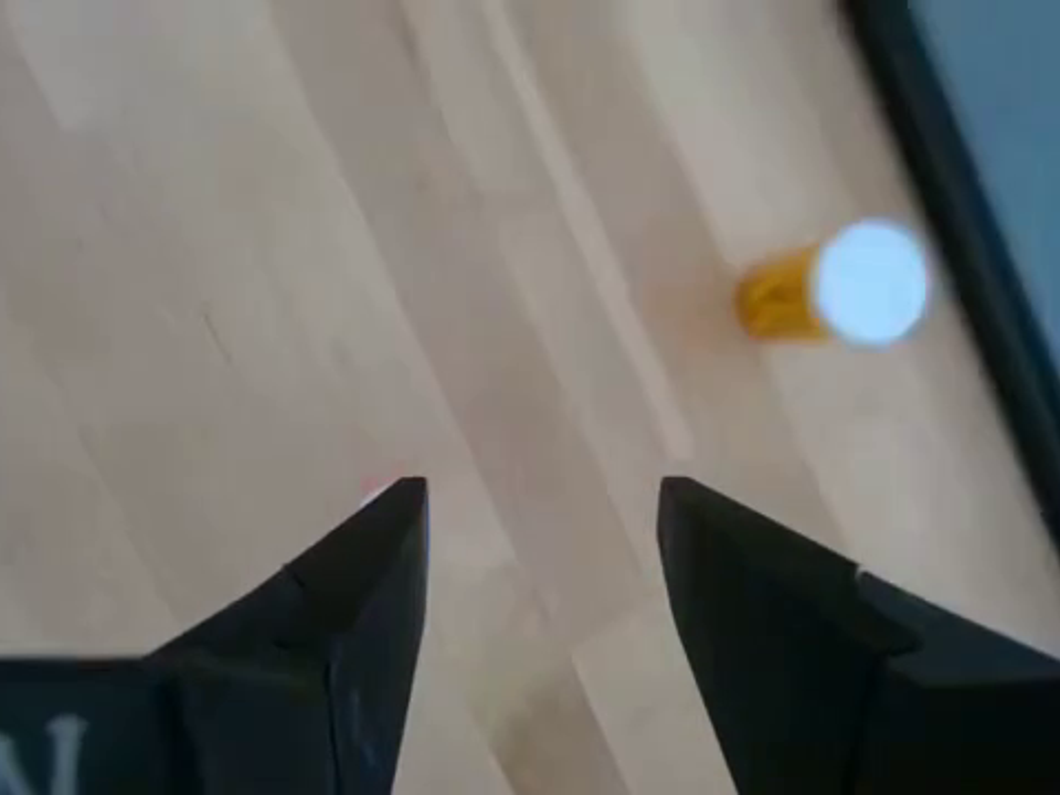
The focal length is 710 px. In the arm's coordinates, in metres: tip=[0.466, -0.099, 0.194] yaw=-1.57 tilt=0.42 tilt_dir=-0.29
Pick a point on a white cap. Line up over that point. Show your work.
White cap: at (871, 263)
Going straight down, the gripper lands at: (433, 451)
Offset right in the image ≈ 0.157 m
Offset up in the image ≈ 0.073 m
Image right, in the arm's axes = (cos(yaw), sin(yaw)) = (cos(-1.57), sin(-1.57)) = (0.001, -1.000)
Image up, in the arm's axes = (-sin(yaw), cos(yaw)) = (1.000, 0.001)
Move = offset right × image right + offset up × image up = 0.157 × (0.001, -1.000) + 0.073 × (1.000, 0.001) = (0.073, -0.157) m
Target = tip + move = (0.466, -0.099) + (0.073, -0.157) = (0.539, -0.256) m
Distance to move = √(0.073² + (-0.157)²) = 0.173 m
Lined up to begin with (within 0.02 m)? 0.173 ≥ 0.02, so no
